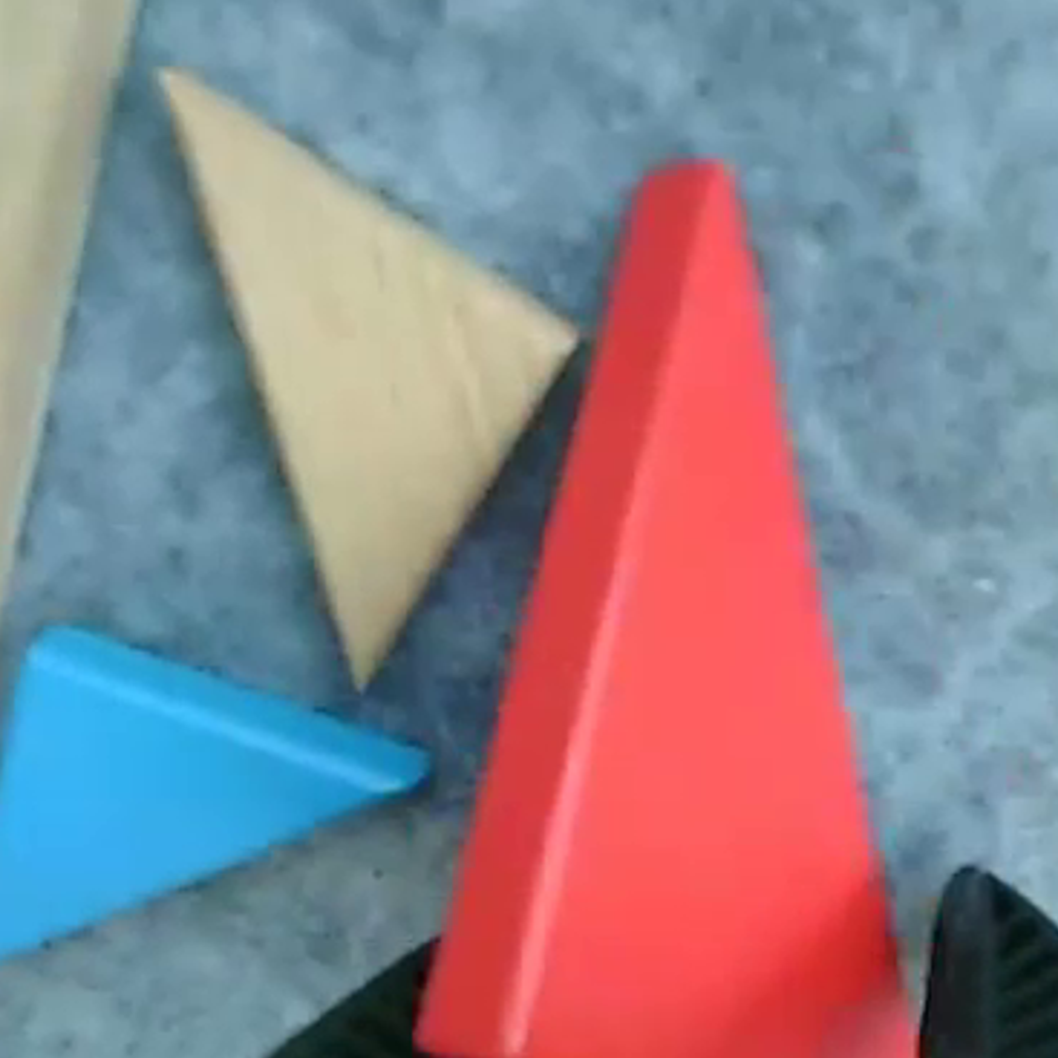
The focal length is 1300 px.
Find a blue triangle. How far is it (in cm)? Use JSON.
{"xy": [139, 785], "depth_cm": 11.1}
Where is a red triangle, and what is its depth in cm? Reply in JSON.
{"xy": [687, 725], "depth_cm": 9.0}
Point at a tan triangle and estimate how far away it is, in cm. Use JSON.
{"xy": [370, 379], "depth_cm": 9.9}
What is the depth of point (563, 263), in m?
0.104
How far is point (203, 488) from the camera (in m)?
0.110
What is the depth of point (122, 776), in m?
0.110
